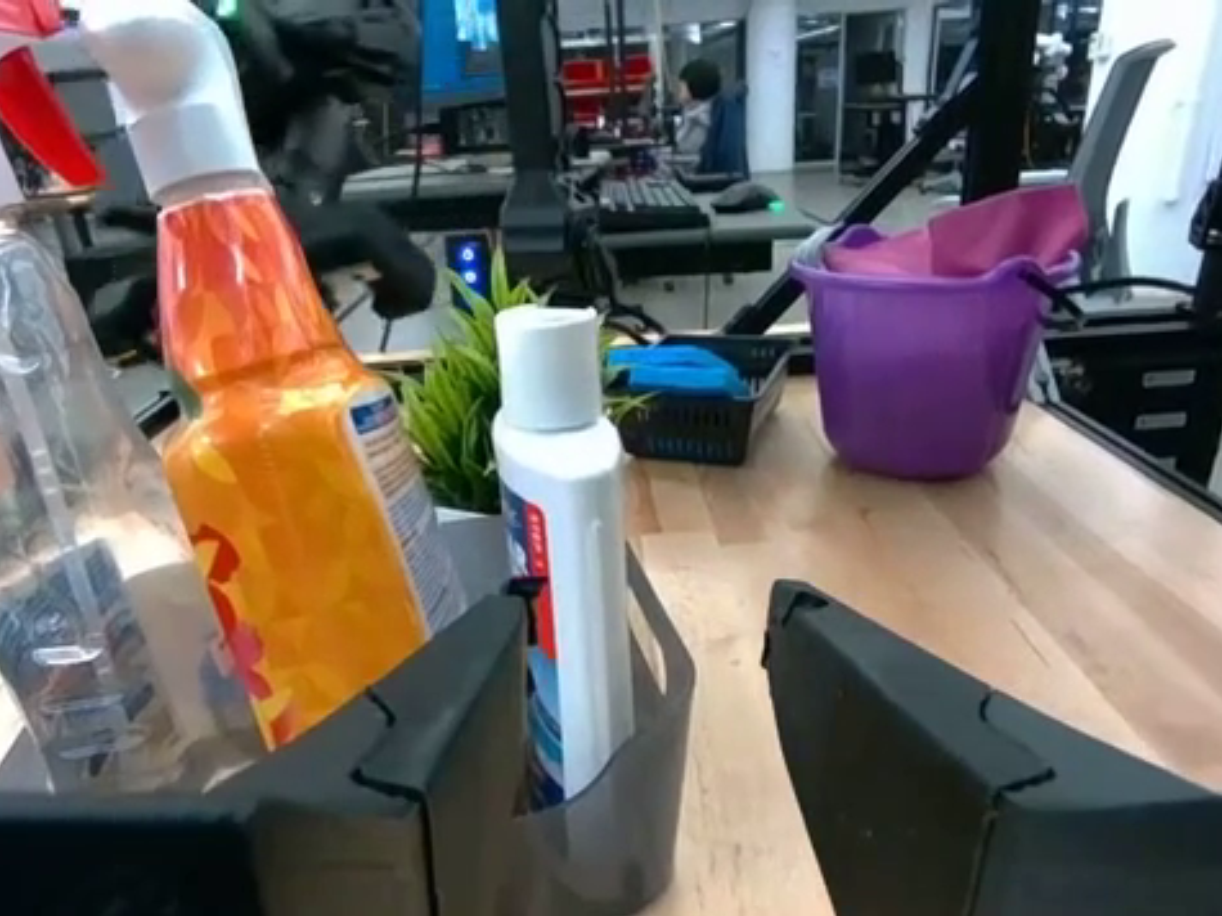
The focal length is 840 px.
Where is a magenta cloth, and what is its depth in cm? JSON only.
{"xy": [1027, 222], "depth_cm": 49.4}
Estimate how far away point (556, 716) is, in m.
0.236
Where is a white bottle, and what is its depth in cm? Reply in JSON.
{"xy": [559, 454], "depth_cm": 20.8}
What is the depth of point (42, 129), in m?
0.221
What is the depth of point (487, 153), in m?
1.311
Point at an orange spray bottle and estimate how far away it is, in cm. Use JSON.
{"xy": [302, 497], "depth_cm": 21.6}
